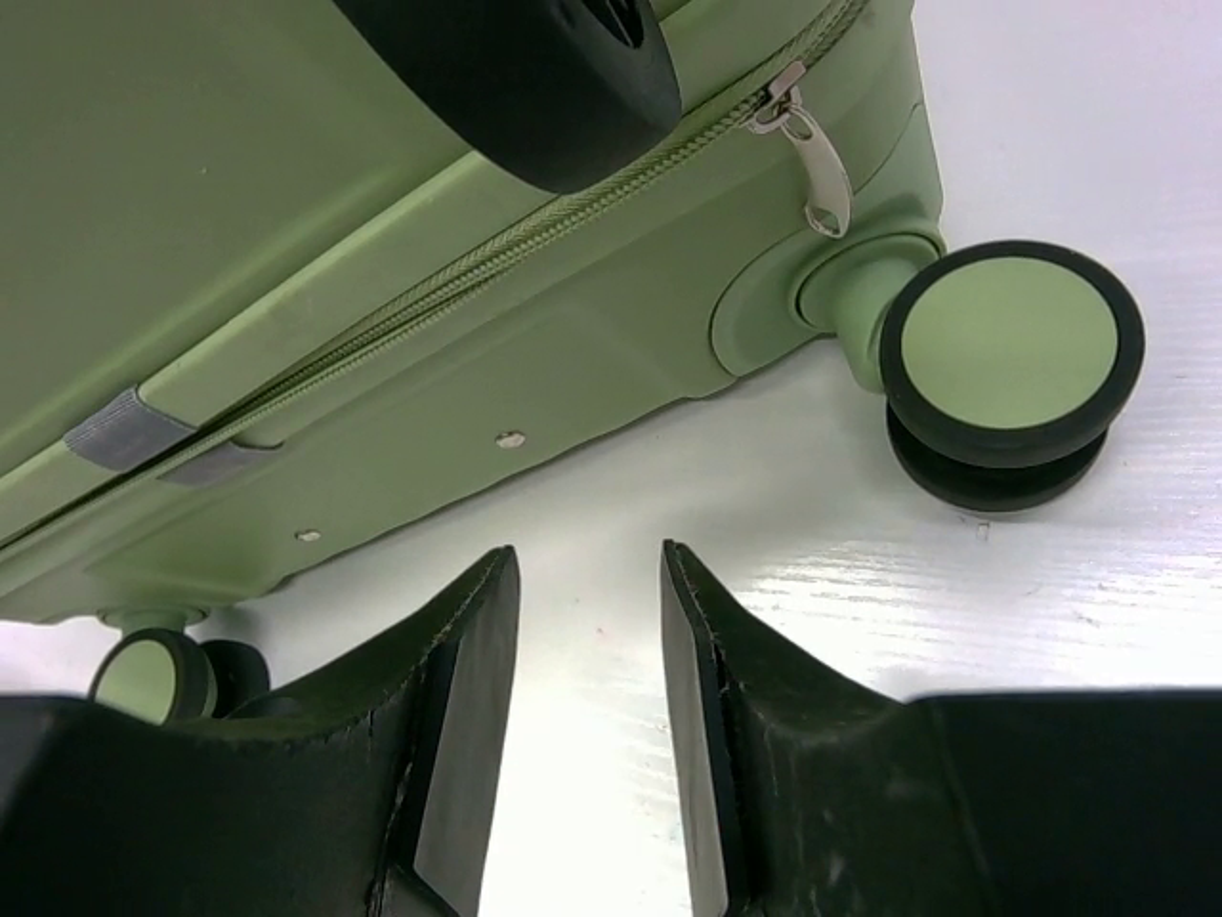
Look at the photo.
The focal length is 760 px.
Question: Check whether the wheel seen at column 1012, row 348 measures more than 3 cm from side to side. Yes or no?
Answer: Yes

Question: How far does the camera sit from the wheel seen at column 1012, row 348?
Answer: 16.7 cm

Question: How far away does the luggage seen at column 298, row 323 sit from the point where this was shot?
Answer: 16.1 cm

